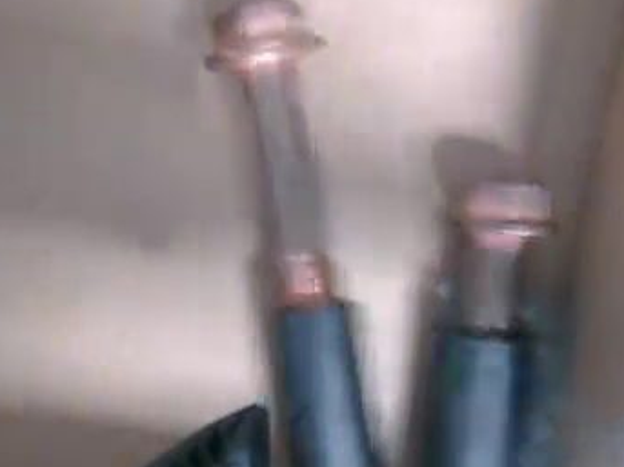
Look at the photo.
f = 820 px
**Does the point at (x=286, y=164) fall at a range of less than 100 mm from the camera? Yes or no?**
No

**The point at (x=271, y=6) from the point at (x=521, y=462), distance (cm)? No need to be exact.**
Roughly 10 cm in a straight line.

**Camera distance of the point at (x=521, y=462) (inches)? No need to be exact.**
The camera is 6 in from the point at (x=521, y=462).

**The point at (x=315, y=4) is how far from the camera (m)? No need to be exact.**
Maybe 0.17 m.

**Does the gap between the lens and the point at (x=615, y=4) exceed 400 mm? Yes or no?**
No

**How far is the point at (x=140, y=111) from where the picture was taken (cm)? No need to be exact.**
The camera is 17 cm from the point at (x=140, y=111).

